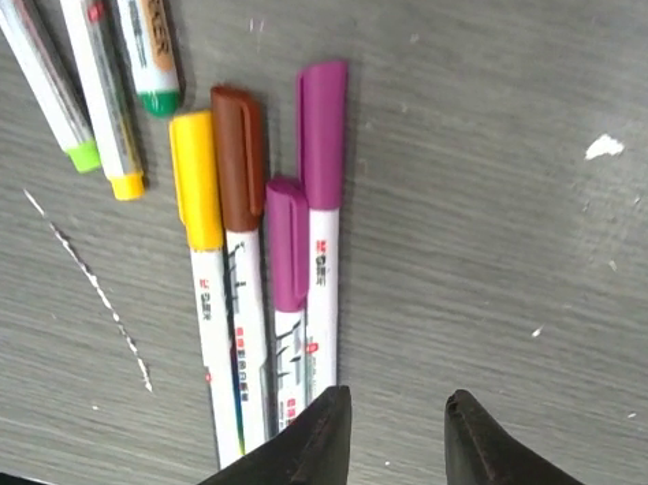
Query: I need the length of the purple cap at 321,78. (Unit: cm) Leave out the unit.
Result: 4.0
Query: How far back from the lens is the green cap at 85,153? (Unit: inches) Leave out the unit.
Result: 6.9
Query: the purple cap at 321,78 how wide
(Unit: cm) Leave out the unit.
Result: 1.4
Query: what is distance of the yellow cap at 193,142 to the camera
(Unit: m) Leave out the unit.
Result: 0.172
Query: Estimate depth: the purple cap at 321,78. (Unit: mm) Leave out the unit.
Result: 162
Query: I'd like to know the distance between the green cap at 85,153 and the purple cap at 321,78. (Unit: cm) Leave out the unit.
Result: 7.6
